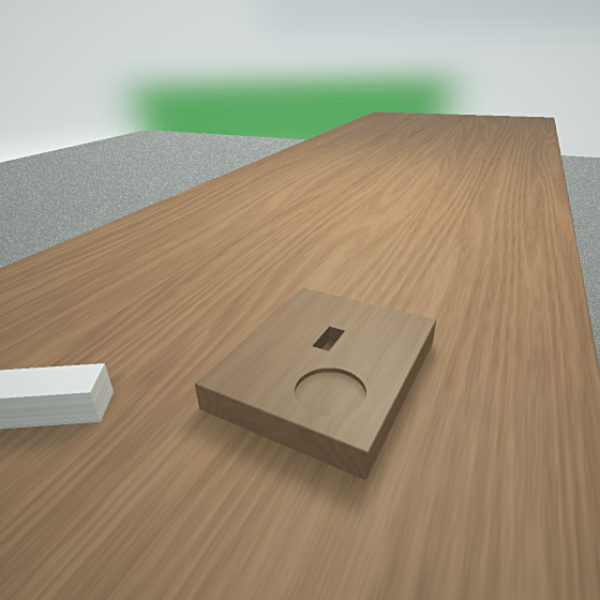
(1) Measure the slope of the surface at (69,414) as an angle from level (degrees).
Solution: 90
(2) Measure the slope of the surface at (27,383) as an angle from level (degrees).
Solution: 0
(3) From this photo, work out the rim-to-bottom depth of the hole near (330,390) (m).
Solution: 0.003
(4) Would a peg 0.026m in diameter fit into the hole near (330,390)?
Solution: Yes.
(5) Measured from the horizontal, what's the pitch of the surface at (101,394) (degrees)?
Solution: 90
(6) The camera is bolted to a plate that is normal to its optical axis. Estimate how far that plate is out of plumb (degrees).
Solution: 30
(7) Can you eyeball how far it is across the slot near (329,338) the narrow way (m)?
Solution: 0.012
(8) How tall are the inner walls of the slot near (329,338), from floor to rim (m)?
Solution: 0.011
